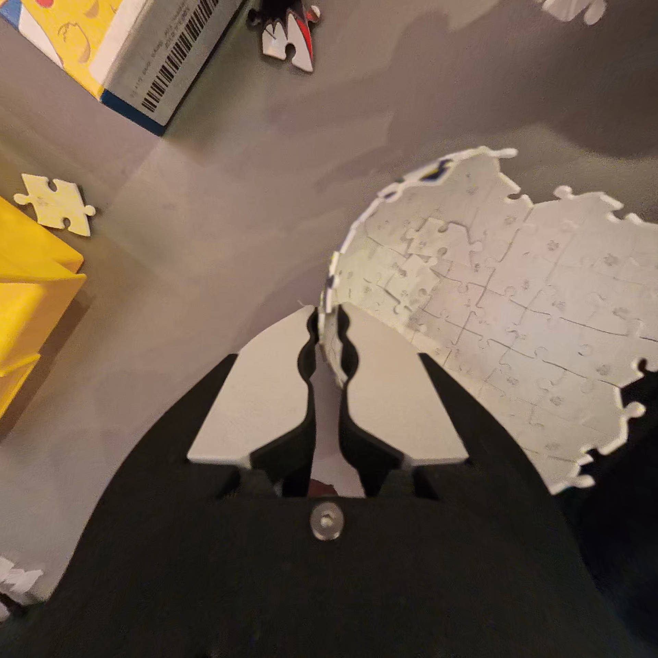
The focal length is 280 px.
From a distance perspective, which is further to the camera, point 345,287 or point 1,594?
point 1,594

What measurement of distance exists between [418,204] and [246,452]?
111 mm

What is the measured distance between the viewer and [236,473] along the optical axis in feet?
0.199

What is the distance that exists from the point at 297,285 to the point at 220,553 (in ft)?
0.495

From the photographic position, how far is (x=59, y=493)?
232 mm

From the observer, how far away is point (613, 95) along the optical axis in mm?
152

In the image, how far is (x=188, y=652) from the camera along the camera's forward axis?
36mm

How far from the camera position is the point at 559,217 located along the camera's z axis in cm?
11.7

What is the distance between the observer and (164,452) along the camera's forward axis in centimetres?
6.4

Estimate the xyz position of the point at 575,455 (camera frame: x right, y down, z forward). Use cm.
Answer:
(9.6, 5.0, 10.8)

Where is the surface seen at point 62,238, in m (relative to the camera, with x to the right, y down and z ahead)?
(-0.160, -0.054, 0.166)

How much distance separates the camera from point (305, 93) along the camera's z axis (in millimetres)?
147

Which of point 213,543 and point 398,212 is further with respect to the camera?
point 398,212

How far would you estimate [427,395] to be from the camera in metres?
0.078

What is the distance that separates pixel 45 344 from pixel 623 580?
1.293 feet

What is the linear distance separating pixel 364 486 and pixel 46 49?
1.002 feet

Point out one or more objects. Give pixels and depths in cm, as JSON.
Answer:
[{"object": "yellow bin", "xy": [32, 302], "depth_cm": 12.8}, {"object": "half-built puzzle ball", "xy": [516, 320], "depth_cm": 13.8}]
